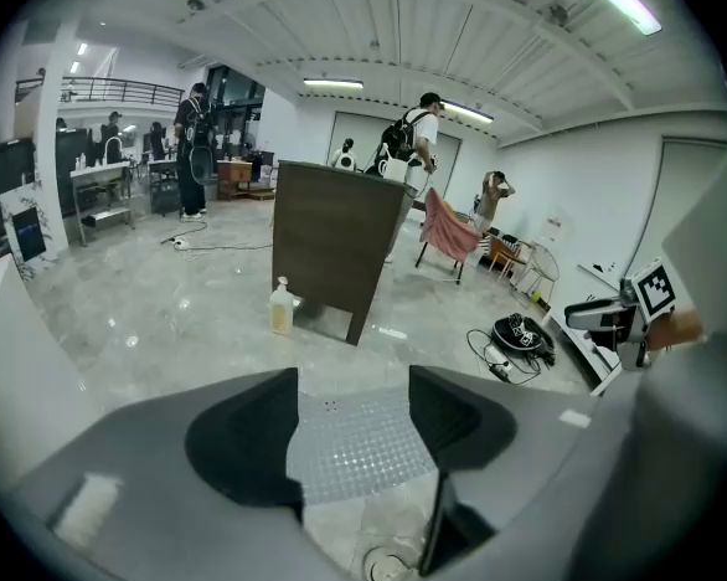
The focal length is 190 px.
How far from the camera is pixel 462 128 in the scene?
3.586 metres

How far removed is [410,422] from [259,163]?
597.7 cm

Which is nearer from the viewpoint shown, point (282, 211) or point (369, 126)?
point (282, 211)

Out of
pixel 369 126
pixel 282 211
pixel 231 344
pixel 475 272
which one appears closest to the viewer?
pixel 282 211

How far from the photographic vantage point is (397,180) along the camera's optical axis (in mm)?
678

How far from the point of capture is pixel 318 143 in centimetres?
427.0

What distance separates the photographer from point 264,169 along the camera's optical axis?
13.404ft

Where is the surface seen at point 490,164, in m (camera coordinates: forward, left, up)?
(3.881, -3.472, 3.354)

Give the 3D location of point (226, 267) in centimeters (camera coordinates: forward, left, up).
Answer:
(119.6, 101.5, 15.9)

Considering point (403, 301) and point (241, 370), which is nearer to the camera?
point (241, 370)

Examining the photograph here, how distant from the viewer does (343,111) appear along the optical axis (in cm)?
376.5

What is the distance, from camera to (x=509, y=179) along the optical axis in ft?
10.599

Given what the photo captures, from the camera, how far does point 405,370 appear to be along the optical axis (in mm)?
869

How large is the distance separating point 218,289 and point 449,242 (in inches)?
81.64

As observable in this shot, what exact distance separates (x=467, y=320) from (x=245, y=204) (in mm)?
3925

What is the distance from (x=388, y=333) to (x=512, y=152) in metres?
5.239

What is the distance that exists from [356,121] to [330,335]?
561.8 cm

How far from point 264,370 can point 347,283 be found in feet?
1.639

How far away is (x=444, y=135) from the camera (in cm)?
381.6

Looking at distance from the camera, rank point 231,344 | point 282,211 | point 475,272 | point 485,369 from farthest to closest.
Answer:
point 475,272, point 485,369, point 231,344, point 282,211

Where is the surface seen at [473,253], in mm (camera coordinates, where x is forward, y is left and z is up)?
(2757, -1781, 576)

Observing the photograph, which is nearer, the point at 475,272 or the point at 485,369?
the point at 485,369

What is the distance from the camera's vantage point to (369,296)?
0.774 meters
